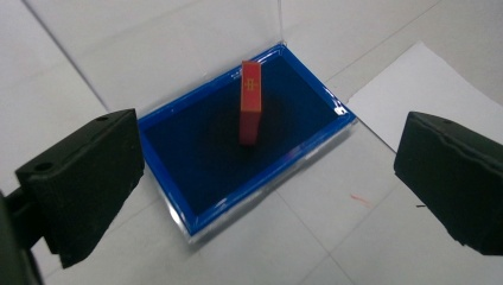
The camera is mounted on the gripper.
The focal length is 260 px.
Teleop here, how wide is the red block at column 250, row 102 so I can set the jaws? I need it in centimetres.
1.1
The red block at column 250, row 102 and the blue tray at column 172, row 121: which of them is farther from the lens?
blue tray
